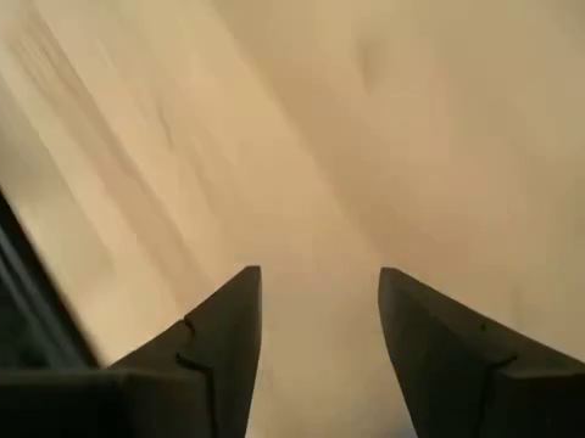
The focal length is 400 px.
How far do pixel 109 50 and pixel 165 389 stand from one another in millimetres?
253

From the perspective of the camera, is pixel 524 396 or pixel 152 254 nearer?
pixel 524 396

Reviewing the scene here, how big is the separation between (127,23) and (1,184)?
0.458ft

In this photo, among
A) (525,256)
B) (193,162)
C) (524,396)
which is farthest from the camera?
(193,162)

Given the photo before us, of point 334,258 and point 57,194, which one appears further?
point 57,194

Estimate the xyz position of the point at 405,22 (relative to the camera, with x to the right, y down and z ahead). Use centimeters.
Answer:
(5.8, -10.1, 20.4)

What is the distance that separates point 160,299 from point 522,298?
0.686 feet

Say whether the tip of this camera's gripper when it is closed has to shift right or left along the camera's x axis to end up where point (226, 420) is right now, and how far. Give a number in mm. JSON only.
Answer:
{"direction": "left", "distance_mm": 22}

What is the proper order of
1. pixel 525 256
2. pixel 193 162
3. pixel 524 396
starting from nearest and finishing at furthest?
pixel 524 396 → pixel 525 256 → pixel 193 162

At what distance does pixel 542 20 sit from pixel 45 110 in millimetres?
290

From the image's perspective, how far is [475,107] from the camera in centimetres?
20.3

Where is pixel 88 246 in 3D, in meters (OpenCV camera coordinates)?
(-0.134, 0.018, 0.261)

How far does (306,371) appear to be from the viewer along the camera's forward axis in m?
0.234

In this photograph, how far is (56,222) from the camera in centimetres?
26.1

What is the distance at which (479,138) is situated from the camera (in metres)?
0.204

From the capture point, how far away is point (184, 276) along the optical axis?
247 millimetres

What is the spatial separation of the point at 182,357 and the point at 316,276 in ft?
0.567

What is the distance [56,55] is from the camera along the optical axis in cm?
25.0

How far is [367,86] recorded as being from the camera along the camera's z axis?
21.1 centimetres

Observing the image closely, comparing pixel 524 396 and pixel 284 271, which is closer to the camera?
pixel 524 396

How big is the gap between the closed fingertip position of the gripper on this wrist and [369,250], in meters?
0.116

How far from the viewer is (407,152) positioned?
0.696 feet

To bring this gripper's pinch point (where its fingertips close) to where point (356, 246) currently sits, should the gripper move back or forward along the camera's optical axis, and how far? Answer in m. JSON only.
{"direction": "forward", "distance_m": 0.113}

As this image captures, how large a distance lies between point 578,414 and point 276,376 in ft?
0.692

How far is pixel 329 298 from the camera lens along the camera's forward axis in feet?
0.748

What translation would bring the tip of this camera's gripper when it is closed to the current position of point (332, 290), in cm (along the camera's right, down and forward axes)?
(1.2, 2.2, 11.8)

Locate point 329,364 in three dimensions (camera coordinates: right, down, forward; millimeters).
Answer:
(22, 85, 231)
